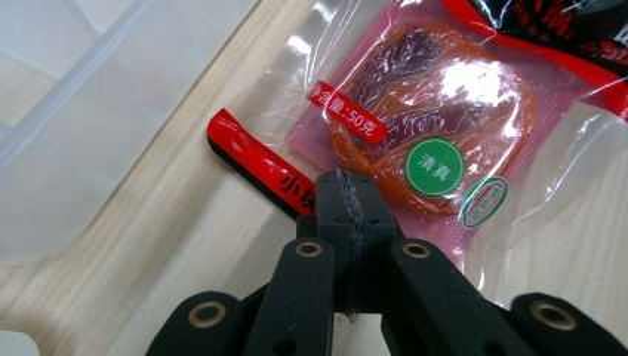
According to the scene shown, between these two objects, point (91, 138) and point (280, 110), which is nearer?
point (91, 138)

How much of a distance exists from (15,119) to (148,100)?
5.9 cm

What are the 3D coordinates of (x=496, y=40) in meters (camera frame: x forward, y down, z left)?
(0.104, -0.045, -0.059)

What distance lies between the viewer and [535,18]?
9.9 centimetres

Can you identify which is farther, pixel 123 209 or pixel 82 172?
pixel 123 209

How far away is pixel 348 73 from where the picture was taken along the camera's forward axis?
0.349ft

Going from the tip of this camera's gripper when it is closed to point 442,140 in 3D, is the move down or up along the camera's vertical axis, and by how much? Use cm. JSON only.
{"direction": "up", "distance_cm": 1.9}

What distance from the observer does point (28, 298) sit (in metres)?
0.096

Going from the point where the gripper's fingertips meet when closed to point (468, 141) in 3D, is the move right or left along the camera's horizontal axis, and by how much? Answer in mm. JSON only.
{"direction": "right", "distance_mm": 38}

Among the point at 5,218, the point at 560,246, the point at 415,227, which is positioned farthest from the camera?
the point at 560,246

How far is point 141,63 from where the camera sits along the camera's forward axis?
0.271ft

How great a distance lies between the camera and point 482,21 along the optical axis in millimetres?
104

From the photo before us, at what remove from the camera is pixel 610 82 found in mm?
94

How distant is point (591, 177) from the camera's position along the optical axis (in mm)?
130

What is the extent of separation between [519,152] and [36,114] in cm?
12.3

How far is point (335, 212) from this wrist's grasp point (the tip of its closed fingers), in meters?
0.039

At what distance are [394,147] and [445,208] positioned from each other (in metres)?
0.024

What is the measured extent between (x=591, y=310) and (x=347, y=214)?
10.4 cm

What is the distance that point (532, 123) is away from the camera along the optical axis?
99 mm

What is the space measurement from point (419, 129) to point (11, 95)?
5.71 inches

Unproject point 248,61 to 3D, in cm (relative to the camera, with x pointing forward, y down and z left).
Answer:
(13.3, -4.8, 2.7)

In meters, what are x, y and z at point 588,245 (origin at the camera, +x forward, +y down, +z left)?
(0.120, 0.025, -0.103)

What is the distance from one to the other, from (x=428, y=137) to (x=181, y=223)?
0.280 ft

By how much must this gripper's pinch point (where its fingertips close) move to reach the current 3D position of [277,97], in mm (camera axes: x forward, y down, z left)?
(15, -40, 24)

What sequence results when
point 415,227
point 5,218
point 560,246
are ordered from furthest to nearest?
point 560,246, point 415,227, point 5,218

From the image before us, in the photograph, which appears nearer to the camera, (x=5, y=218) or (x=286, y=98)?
(x=5, y=218)

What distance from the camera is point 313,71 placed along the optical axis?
0.441 feet
